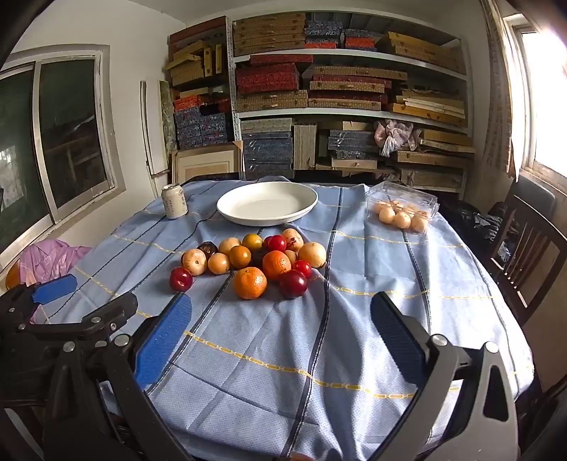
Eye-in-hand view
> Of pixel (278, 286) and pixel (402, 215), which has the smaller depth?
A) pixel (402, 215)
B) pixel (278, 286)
B)
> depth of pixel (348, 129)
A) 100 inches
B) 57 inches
B)
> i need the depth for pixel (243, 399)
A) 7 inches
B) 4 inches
A)
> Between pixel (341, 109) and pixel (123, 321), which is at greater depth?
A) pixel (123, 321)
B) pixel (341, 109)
B)
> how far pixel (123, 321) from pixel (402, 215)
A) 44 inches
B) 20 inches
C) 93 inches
B)
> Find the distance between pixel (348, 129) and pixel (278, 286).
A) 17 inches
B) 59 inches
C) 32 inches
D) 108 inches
B)
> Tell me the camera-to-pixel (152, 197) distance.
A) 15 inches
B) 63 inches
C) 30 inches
B)
